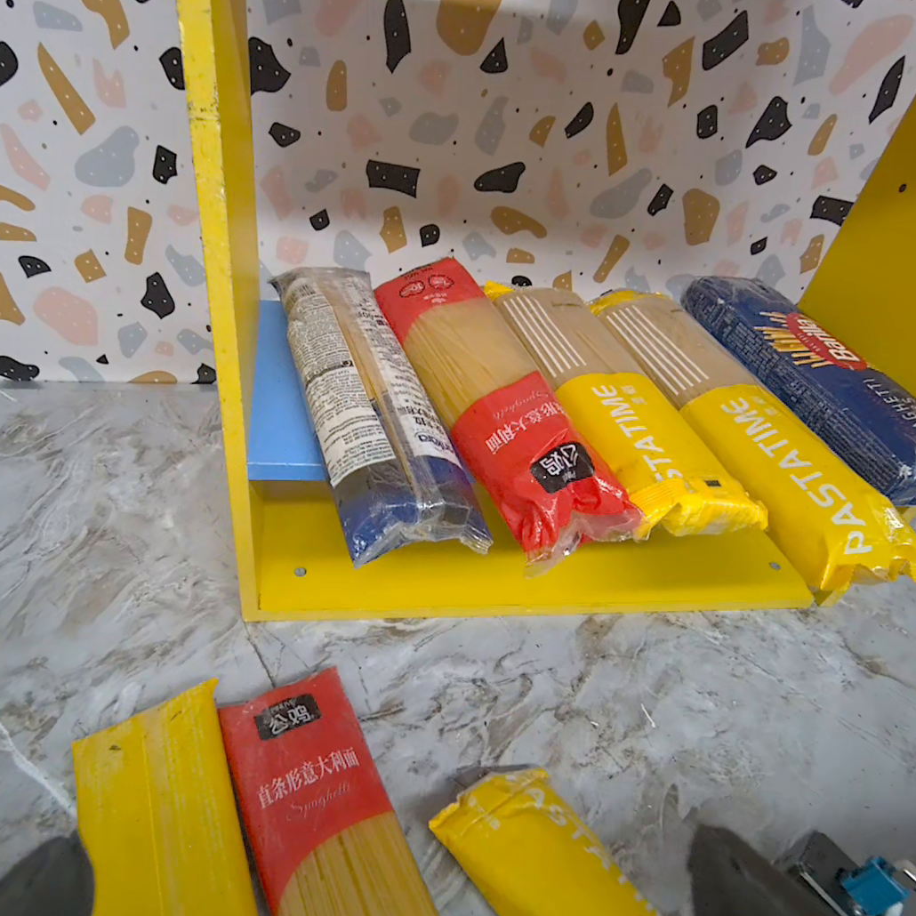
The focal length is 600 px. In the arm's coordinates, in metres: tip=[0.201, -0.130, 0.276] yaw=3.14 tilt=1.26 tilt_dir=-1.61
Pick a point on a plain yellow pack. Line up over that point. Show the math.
Plain yellow pack: pixel (841, 532)
Going straight down, the gripper lands: below the image
Offset right in the image ≈ 0.264 m
Offset up in the image ≈ 0.201 m
Image right, in the arm's axes = (cos(yaw), sin(yaw)) = (cos(3.14), sin(3.14)) = (-1.000, 0.002)
Image up, in the arm's axes = (-sin(yaw), cos(yaw)) = (-0.002, -1.000)
Move = offset right × image right + offset up × image up = 0.264 × (-1.000, 0.002) + 0.201 × (-0.002, -1.000) = (-0.264, -0.200) m
Goal = tip + move = (0.201, -0.130) + (-0.264, -0.200) = (-0.063, -0.330) m
Length of the move = √((-0.264)² + (-0.200)²) = 0.331 m
Lined up before the move (within 0.02 m)? 0.331 ≥ 0.02, so no
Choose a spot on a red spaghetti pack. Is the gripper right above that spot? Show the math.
Red spaghetti pack: pixel (562, 502)
Going straight down, the gripper lands: below the image
Offset right in the image ≈ 0.109 m
Offset up in the image ≈ 0.210 m
Image right, in the arm's axes = (cos(yaw), sin(yaw)) = (cos(3.14), sin(3.14)) = (-1.000, 0.002)
Image up, in the arm's axes = (-sin(yaw), cos(yaw)) = (-0.002, -1.000)
Move = offset right × image right + offset up × image up = 0.109 × (-1.000, 0.002) + 0.210 × (-0.002, -1.000) = (-0.109, -0.210) m
Goal = tip + move = (0.201, -0.130) + (-0.109, -0.210) = (0.092, -0.340) m
Length of the move = √((-0.109)² + (-0.210)²) = 0.237 m
Lined up (within 0.02 m)? 0.237 ≥ 0.02, so no
